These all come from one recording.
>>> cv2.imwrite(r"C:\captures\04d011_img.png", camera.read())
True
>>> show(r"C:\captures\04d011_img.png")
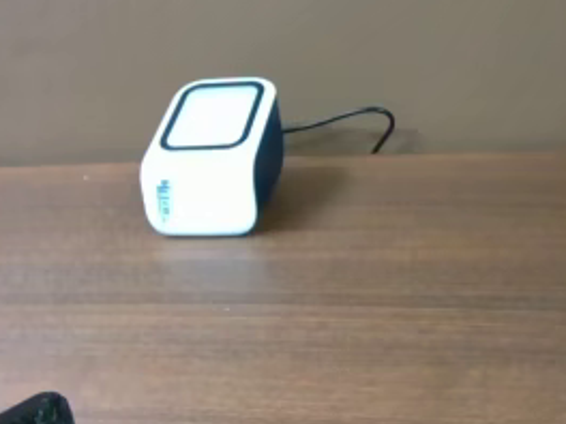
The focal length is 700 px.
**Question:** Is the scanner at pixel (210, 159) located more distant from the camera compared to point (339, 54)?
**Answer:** no

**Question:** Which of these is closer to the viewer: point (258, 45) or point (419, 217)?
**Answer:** point (419, 217)

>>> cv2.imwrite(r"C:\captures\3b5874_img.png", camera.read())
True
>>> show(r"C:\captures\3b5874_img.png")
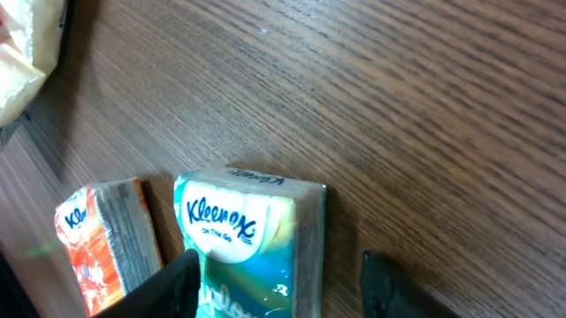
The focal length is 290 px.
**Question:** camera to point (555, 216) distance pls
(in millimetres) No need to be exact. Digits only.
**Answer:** 71

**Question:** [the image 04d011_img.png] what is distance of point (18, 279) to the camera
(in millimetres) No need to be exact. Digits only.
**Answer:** 543

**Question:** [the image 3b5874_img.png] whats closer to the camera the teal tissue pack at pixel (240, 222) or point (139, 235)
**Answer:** teal tissue pack at pixel (240, 222)

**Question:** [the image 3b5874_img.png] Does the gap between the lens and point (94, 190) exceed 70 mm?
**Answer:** yes

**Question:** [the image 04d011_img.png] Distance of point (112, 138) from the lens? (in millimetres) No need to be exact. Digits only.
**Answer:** 720

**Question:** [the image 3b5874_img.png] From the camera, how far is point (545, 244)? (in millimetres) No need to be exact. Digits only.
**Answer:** 73

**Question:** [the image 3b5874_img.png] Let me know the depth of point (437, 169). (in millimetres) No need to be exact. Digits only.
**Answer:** 83

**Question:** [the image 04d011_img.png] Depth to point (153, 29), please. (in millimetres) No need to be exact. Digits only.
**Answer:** 648

